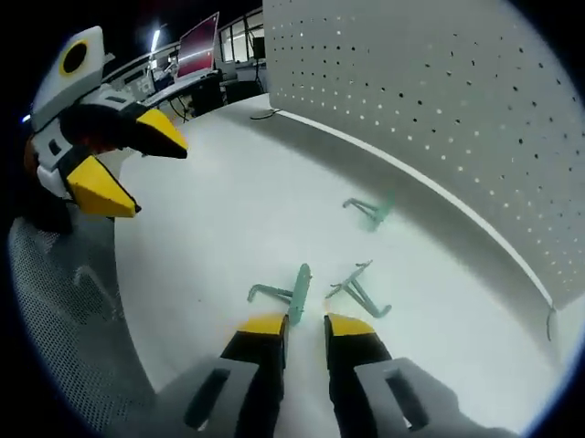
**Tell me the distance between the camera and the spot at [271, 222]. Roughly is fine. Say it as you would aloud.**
One hundred eighty-four millimetres.

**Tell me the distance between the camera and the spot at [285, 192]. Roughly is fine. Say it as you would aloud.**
Two hundred ten millimetres.

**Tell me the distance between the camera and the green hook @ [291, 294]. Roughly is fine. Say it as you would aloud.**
One hundred thirty-eight millimetres.

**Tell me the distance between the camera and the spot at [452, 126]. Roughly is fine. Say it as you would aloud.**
One hundred forty-eight millimetres.

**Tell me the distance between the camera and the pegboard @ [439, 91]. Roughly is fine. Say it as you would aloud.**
One hundred thirty-four millimetres.

